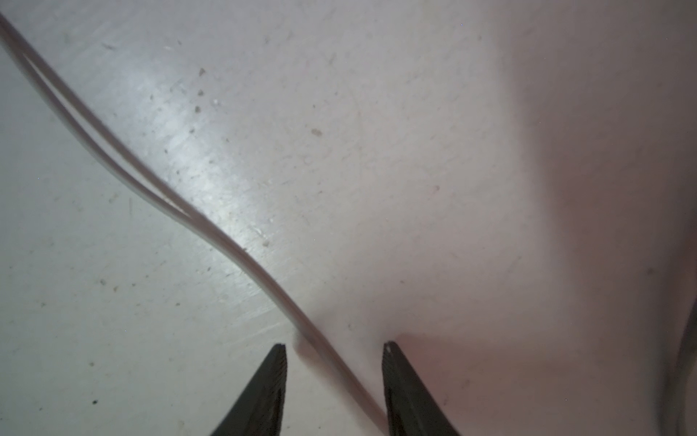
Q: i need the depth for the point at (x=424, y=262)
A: 9.0 cm.
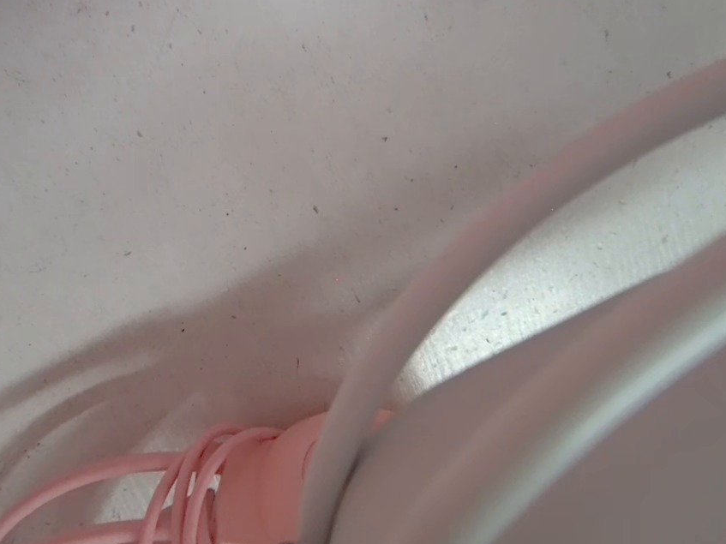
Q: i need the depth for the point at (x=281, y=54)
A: 20.1 cm.
